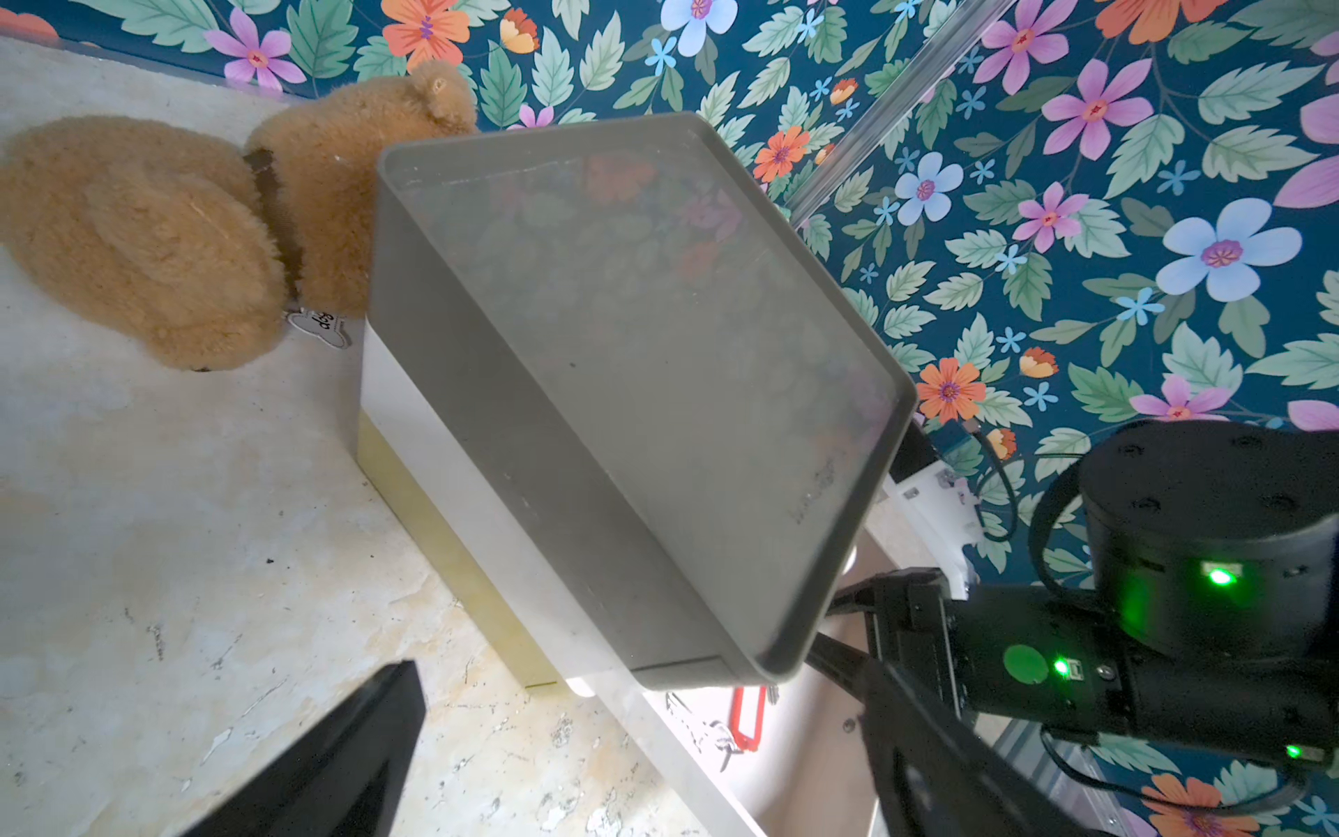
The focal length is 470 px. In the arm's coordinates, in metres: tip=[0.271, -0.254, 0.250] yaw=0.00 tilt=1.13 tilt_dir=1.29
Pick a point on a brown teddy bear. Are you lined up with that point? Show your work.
Brown teddy bear: at (174, 234)
Going straight down, the gripper lands at: (440, 727)
Gap right in the picture ≈ -0.168 m
Gap up in the picture ≈ 0.166 m
Picture right, in the arm's axes = (cos(yaw), sin(yaw)) = (cos(0.00), sin(0.00)) = (1.000, 0.000)
Picture up, in the arm's axes = (-sin(yaw), cos(yaw)) = (0.000, 1.000)
Move = gap right * picture right + gap up * picture up = -0.168 * (1.000, 0.000) + 0.166 * (0.000, 1.000) = (-0.168, 0.166) m
Goal = tip + move = (0.271, -0.254) + (-0.168, 0.166) = (0.103, -0.088) m
Length of the move = sqrt((-0.168)^2 + 0.166^2) = 0.236 m
Lined up (within 0.02 m)? 0.236 >= 0.02, so no
